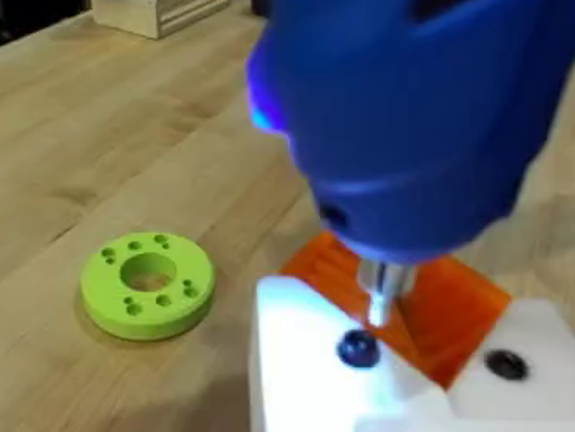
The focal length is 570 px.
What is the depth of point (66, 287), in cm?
39.8
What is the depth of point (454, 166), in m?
0.109
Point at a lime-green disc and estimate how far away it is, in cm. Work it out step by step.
Pixel: (148, 271)
Opposite edges: (81, 286), (213, 286)
Span in pixels = 213 − 81 = 132 px
True span ≈ 8.6 cm
Depth = focal length × true span ÷ span in pixels = 570 × 8.6 ÷ 132 = 37.1 cm
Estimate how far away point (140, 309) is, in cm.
36.1
